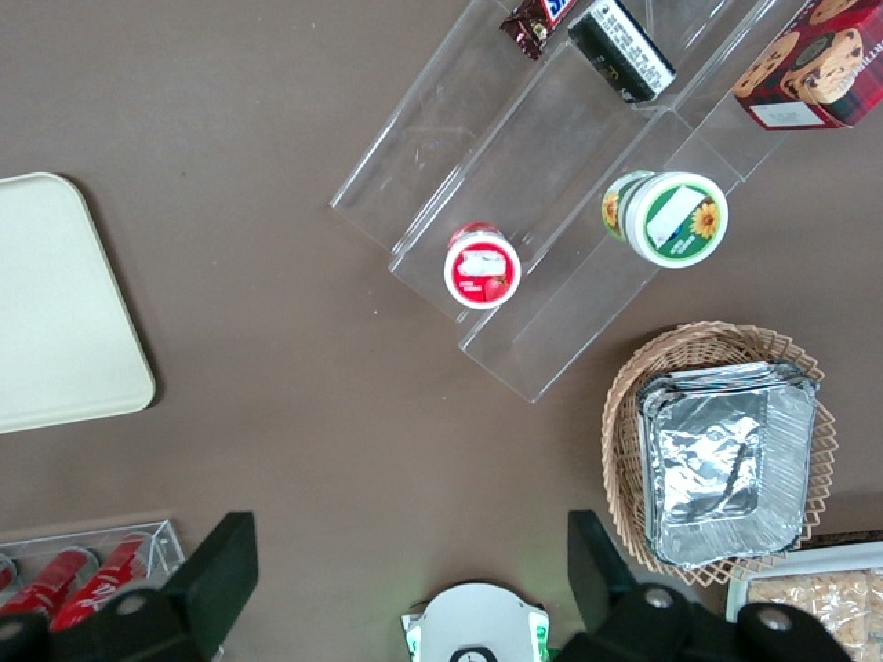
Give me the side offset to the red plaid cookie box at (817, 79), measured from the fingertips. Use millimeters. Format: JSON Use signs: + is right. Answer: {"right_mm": 207}
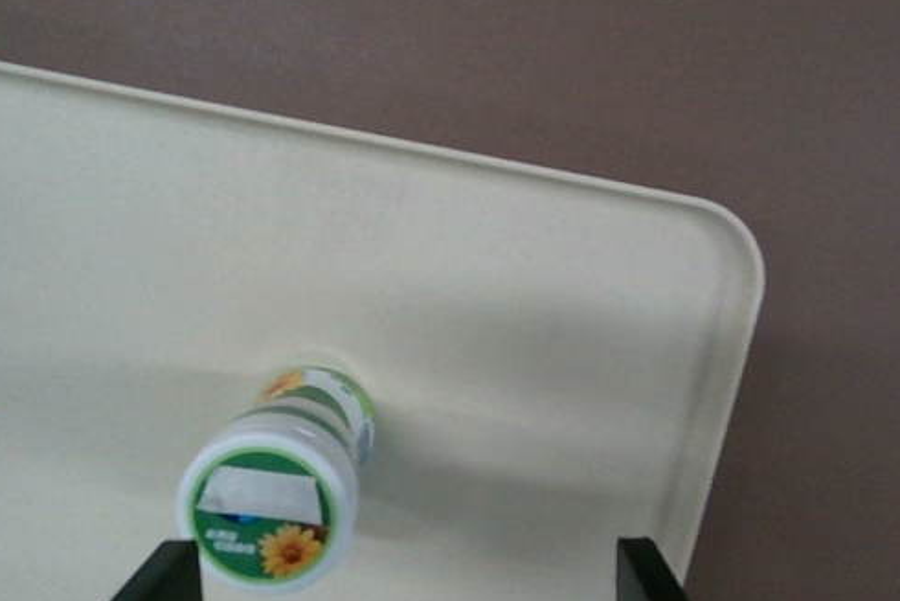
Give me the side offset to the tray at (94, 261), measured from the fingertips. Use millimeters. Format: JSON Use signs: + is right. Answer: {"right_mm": -137}
